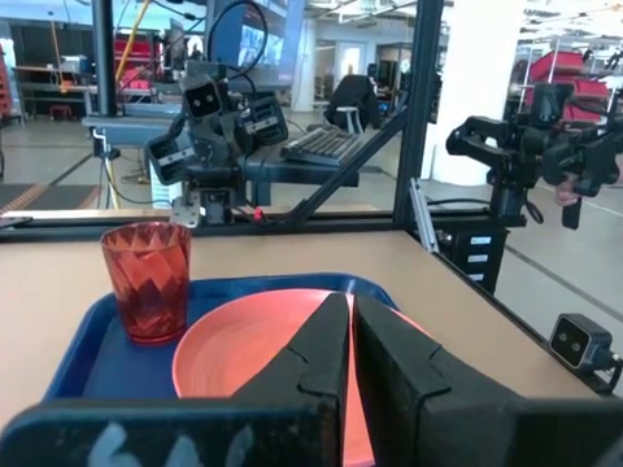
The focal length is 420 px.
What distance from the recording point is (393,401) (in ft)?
0.228

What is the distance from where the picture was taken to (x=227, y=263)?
74.6cm

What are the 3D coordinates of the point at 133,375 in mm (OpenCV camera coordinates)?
(-193, 154, 450)

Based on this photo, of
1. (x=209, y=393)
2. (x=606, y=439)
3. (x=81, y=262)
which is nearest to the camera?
(x=606, y=439)

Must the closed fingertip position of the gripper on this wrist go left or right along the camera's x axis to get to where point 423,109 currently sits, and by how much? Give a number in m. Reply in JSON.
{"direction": "right", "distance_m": 0.212}

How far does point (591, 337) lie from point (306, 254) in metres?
0.476

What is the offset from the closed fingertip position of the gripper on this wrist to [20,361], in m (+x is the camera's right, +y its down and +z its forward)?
(-0.346, 0.127, 0.368)

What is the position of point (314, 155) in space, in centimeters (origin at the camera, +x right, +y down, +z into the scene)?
(1.0, -24.4, 131.5)

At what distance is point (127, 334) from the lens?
1.687 feet

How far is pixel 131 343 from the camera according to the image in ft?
1.652

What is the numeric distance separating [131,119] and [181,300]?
1.109m

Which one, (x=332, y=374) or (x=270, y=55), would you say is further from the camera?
(x=270, y=55)

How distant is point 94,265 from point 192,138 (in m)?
0.323

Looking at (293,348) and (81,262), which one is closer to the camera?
(293,348)

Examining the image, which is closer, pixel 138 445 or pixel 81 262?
pixel 138 445

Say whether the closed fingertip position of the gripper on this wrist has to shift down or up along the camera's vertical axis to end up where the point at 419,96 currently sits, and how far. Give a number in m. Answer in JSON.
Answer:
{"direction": "up", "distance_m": 0.289}

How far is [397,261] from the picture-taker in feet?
2.598

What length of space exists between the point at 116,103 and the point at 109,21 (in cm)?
25.2

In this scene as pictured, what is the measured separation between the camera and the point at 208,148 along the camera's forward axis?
0.552 m

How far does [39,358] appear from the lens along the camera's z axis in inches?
18.98

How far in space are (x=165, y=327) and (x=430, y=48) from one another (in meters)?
0.671

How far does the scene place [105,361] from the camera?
1.543 feet

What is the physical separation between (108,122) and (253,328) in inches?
46.99

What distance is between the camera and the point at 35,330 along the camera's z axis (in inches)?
21.01

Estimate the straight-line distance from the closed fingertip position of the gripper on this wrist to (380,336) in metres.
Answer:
0.031

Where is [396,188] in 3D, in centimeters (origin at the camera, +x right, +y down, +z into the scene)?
(18.7, -9.8, 93.0)

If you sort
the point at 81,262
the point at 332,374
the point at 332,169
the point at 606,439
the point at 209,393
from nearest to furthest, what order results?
the point at 606,439, the point at 332,374, the point at 209,393, the point at 81,262, the point at 332,169
